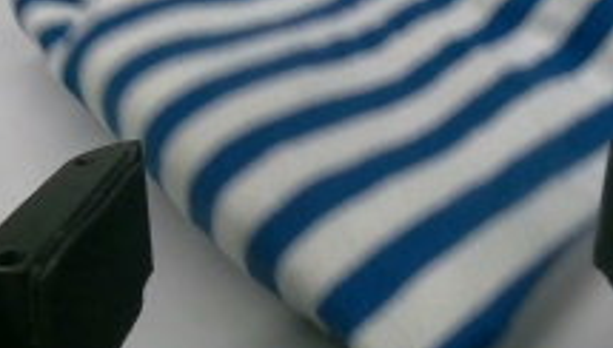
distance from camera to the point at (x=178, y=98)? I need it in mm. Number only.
136
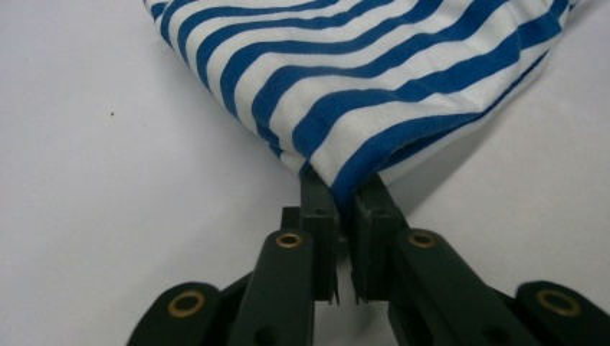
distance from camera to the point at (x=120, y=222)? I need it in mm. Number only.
123
